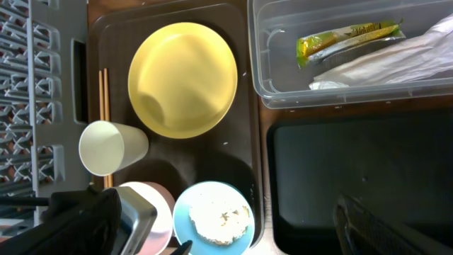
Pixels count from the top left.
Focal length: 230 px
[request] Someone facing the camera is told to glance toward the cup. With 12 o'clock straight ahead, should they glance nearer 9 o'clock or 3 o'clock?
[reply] 3 o'clock
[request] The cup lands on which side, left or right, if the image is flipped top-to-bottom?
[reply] left
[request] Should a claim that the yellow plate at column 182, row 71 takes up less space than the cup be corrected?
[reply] yes
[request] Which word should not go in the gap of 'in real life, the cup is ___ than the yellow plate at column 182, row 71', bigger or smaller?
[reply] bigger
